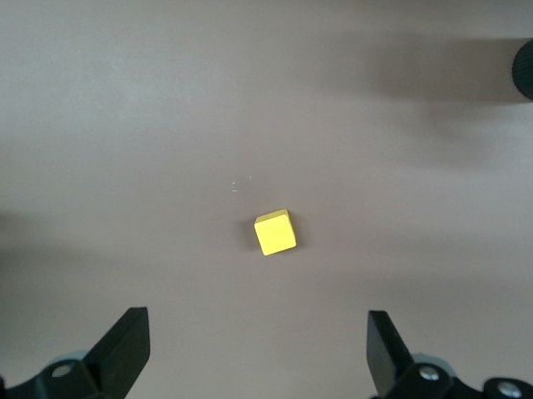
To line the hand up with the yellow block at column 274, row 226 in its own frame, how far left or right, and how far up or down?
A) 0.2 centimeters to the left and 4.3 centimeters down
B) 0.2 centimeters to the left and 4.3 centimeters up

A

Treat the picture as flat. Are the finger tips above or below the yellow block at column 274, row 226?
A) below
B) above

A

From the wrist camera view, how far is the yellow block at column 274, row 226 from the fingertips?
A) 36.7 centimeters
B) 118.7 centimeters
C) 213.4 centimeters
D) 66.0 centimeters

A

